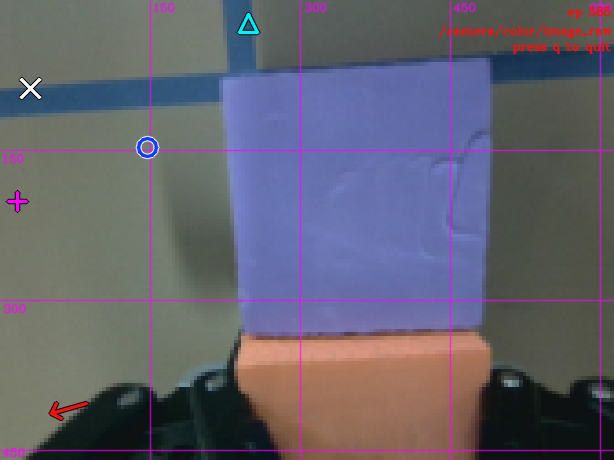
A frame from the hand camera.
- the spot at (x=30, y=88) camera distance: 6.6 inches
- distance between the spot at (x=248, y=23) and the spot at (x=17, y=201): 4.4 inches
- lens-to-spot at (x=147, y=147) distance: 6.7 inches
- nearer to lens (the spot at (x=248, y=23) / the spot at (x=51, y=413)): the spot at (x=248, y=23)
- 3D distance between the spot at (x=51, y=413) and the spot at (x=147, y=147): 4.7 inches
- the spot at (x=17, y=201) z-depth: 6.8 inches
